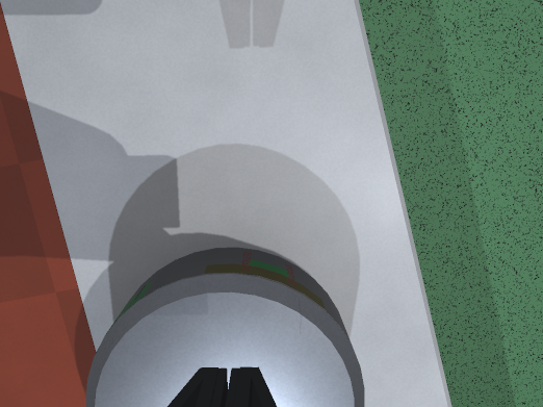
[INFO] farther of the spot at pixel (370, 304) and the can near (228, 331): the spot at pixel (370, 304)
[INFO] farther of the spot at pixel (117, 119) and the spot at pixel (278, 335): the spot at pixel (117, 119)
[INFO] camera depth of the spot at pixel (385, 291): 0.17 m
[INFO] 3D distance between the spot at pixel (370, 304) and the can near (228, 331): 0.06 m
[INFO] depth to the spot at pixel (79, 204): 0.16 m
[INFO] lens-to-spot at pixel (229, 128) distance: 0.16 m
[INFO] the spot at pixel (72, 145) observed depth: 0.16 m
